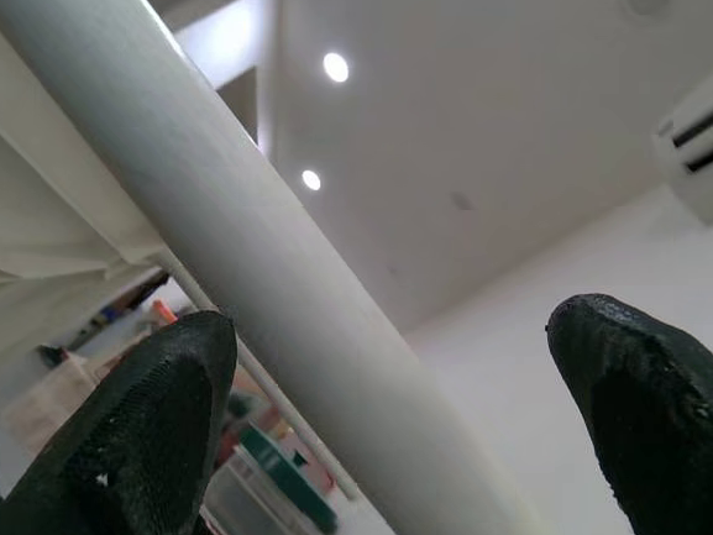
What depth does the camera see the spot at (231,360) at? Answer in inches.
3.9 in.
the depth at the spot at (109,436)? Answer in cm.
6.3 cm.
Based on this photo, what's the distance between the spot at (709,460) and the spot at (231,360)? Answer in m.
0.079 m.
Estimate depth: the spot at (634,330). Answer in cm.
7.5 cm.
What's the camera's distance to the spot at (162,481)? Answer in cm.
6.9 cm.
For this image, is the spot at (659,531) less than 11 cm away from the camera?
Yes.
